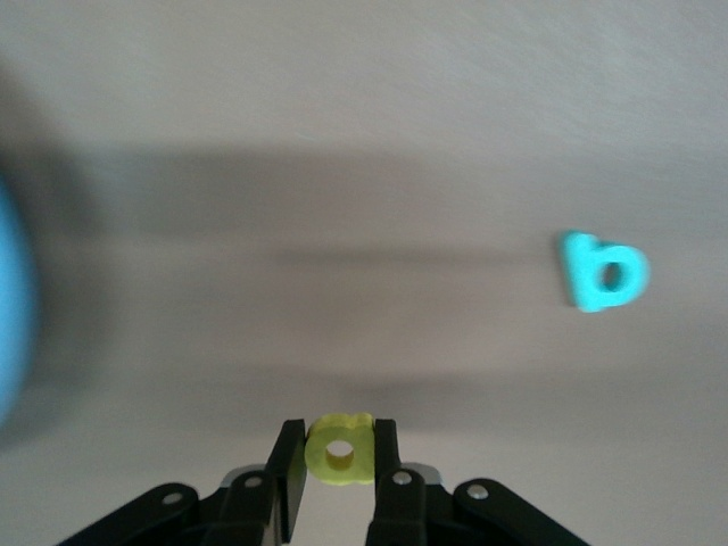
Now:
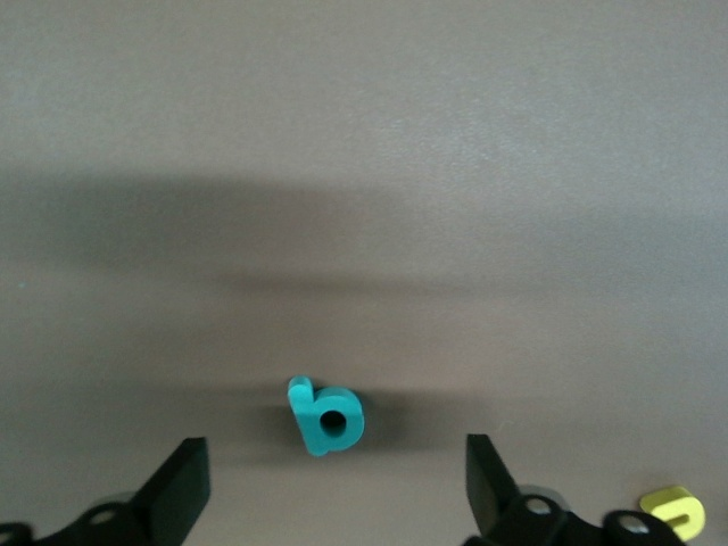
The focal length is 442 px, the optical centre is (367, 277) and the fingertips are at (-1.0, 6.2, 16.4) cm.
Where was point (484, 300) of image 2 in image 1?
out of view
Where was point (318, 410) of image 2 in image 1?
[602, 262]
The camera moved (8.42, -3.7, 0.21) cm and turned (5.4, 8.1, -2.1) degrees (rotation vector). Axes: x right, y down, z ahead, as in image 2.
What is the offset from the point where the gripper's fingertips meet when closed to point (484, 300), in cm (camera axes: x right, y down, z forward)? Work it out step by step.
In image 1: out of view, so can't triangulate
Depth by eye ≈ 17.0 cm
Right of the camera = (x - centre x) * depth / focal length = (484 - 367) * 17.0 / 442 = 4.5 cm
Down from the camera = (y - centre y) * depth / focal length = (300 - 277) * 17.0 / 442 = 0.9 cm
Offset = (right, down, depth) - fingertips = (4.5, 0.9, 17.0) - (-1.0, 6.2, 16.4) = (5.5, -5.3, 0.6) cm
Would the fingertips close on that exact spot? no
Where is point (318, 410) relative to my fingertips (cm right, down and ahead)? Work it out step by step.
In image 1: (602, 262)
Lens distortion: small
Corrected for the turn = (602, 262) rotated by (-5.4, -8.1, 2.1) degrees = (527, 310)
Parallax in x = 527 - 318 = 209 px
Pixels from centre = 527 - 367 = 160 px
Depth = (focal length * move right - pixels from centre * move ahead) / parallax = (442 * 8.42 - 160 * 0.21) / 209 = (3721.64 - 33.6) / 209 = 3688.04 / 209 = 17.6 cm
Right of the camera = (x - centre x) * depth / focal length = (318 - 367) * 17.6 / 442 = -2.0 cm
Down from the camera = (y - centre y) * depth / focal length = (410 - 277) * 17.6 / 442 = 5.3 cm
Offset = (right, down, depth) - fingertips = (-2.0, 5.3, 17.6) - (-1.0, 6.2, 16.4) = (-1.0, -0.9, 1.2) cm
Would the fingertips close on that exact spot? maybe
